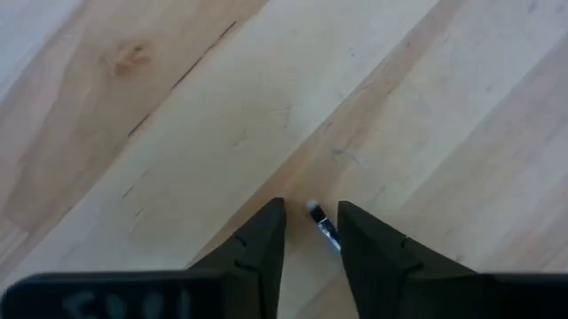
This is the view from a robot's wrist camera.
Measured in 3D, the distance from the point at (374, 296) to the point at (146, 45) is 10.0 centimetres.
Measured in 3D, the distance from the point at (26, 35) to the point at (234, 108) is 6.6 centimetres.
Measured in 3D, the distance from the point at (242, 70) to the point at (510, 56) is 9.6 centimetres.
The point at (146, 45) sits 9.1 centimetres from the camera.
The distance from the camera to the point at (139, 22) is 9.0 centimetres.
